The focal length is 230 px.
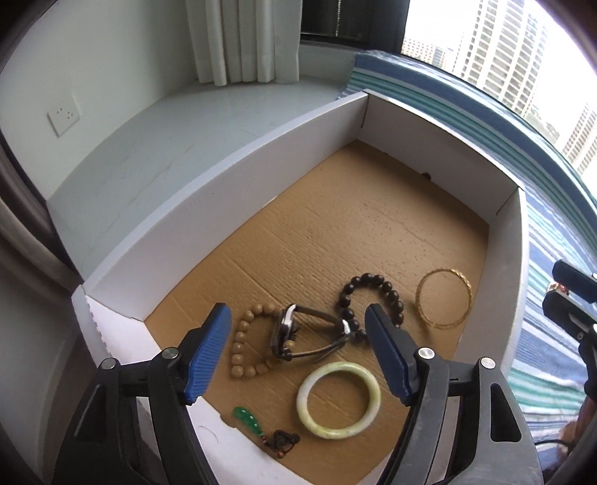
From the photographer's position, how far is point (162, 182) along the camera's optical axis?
322 millimetres

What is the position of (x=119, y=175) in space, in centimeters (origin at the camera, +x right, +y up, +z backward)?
(-34.6, 14.1, -33.8)

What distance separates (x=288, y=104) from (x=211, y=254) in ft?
1.329

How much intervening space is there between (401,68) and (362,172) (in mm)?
418

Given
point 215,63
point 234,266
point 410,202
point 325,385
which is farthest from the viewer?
point 215,63

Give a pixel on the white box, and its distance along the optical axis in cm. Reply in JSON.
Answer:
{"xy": [224, 187], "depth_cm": 20.4}

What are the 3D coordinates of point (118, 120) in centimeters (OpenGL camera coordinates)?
(-52.1, 37.3, -44.6)

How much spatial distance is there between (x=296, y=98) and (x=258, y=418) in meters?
0.602

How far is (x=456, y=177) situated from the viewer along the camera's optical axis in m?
0.288

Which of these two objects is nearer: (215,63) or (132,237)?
(132,237)

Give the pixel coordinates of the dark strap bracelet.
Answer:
(299, 332)

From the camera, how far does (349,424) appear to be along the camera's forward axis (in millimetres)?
163

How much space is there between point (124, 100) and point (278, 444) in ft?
2.681

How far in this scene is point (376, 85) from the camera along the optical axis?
1.603ft

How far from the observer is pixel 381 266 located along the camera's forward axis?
0.809 ft

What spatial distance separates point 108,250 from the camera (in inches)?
10.08

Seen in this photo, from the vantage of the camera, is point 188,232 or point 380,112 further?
point 380,112

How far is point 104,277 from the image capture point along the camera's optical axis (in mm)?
138

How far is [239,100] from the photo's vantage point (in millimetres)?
475
